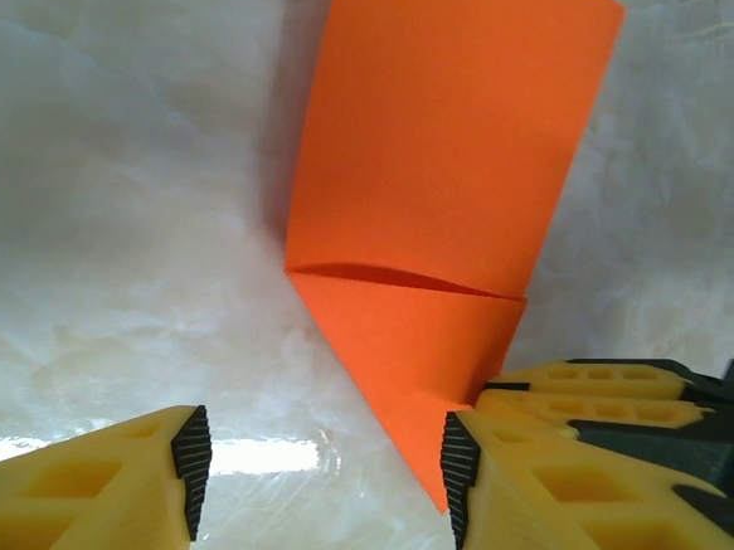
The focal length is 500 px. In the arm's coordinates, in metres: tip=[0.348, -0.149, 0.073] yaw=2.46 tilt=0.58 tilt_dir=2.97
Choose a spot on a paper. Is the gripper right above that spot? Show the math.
Paper: at (463, 53)
Spot straight below the gripper: (224, 337)
Error right in the picture ≈ 0.073 m
Error up in the picture ≈ 0.083 m
Picture right, in the arm's axes = (cos(yaw), sin(yaw)) = (cos(2.46), sin(2.46)) = (-0.777, 0.630)
Picture up, in the arm's axes = (-sin(yaw), cos(yaw)) = (-0.630, -0.777)
Move = error right · picture right + error up · picture up = 0.073 · (-0.777, 0.630) + 0.083 · (-0.630, -0.777) = (-0.109, -0.019) m
Target = tip + move = (0.348, -0.149) + (-0.109, -0.019) = (0.239, -0.168) m
Distance to move = √((-0.109)² + (-0.019)²) = 0.111 m
Lined up (within 0.02 m)? 0.111 ≥ 0.02, so no
